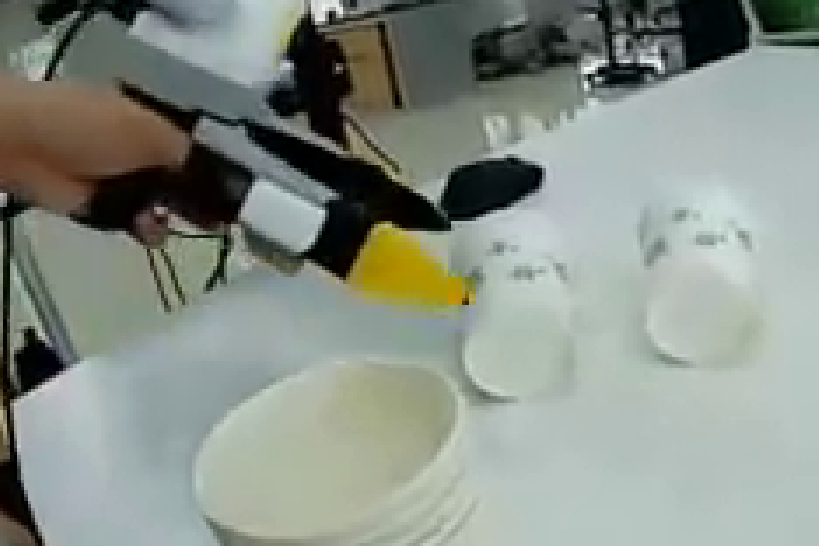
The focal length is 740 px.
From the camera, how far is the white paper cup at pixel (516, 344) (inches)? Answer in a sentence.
From where the picture was taken, the white paper cup at pixel (516, 344) is about 14.0 in away.
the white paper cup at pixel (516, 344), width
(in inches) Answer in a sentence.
The breadth of the white paper cup at pixel (516, 344) is about 2.0 in.
